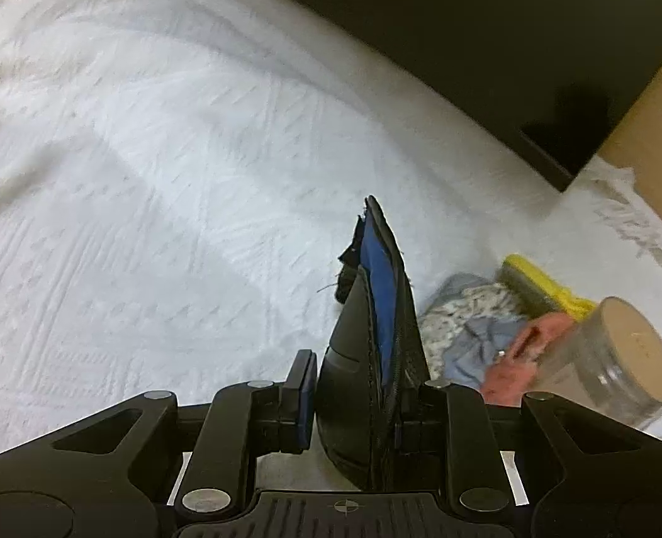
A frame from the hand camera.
Looking through the camera, the yellow sponge at x=544, y=284 is about 29.1 centimetres away.
The distance from the camera to the tan lid at x=641, y=352 comes out to 21.3 centimetres.
In this photo, of the spot at pixel x=105, y=330 and the spot at pixel x=245, y=335, the one closer to the camera is the spot at pixel x=105, y=330.
Between the spot at pixel x=425, y=450 and the white textured cloth at x=92, y=150, the more distant from the lens is the white textured cloth at x=92, y=150.
Of the spot at pixel x=206, y=482 and the spot at pixel x=104, y=50, the one nearer the lens is the spot at pixel x=206, y=482.
The estimated depth of the spot at pixel x=81, y=138 from the camera is 26.6 centimetres.
The distance from the camera to the spot at pixel x=636, y=391 is 19.4 centimetres.
The distance separating the tan lid at x=641, y=352 and the white textured cloth at x=92, y=150 is roughly 34.6 centimetres.
